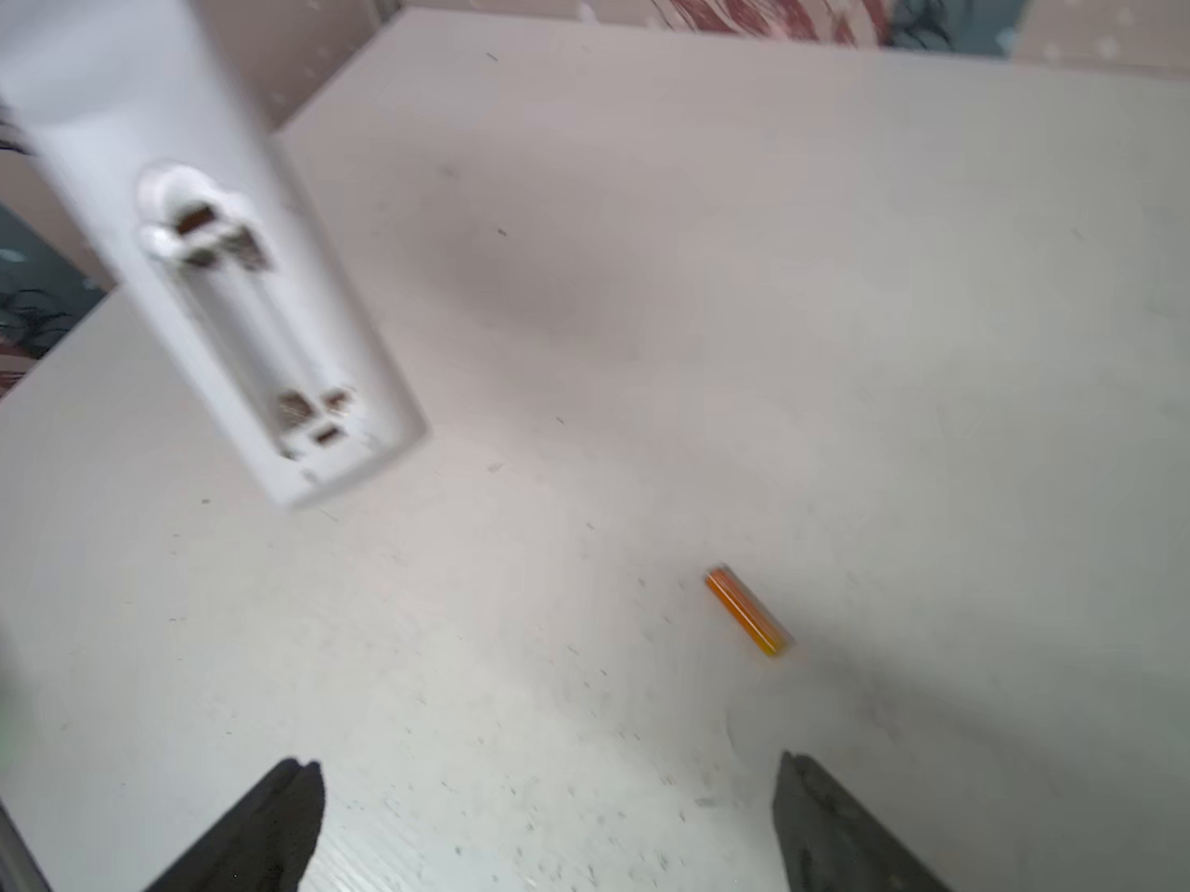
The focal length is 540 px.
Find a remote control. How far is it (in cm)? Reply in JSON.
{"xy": [245, 318], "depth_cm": 13.9}
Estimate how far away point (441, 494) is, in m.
0.319
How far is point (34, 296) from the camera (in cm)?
50.6
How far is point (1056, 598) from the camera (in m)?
0.230
